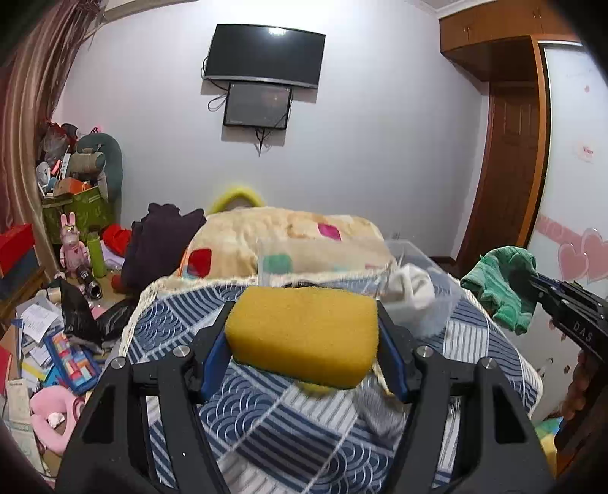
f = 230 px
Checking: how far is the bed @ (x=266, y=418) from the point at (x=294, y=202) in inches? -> Approx. 58.9 in.
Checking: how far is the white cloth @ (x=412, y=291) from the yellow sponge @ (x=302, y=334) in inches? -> Approx. 8.5 in.
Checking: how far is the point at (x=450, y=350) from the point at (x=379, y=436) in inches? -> Approx. 6.5 in.
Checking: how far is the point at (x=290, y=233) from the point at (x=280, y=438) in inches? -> Approx. 24.9 in.
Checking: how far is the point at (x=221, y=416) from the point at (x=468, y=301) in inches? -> Approx. 15.5 in.
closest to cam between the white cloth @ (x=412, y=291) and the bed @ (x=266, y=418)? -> The bed.
